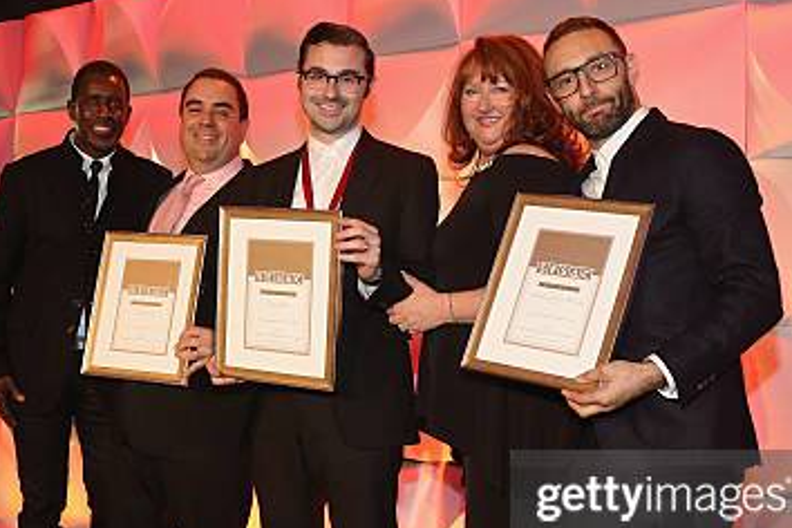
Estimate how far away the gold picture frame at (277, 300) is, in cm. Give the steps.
Endpoints: (277, 207), (277, 385)
Actual span ≈ 38.1 cm
Span in pixels = 385 - 207 = 178 px
Focal length ≈ 1030 px
Distance from the camera = focal length * actual span / span in pixels = 1030 * 38.1 / 178 = 220.5 cm
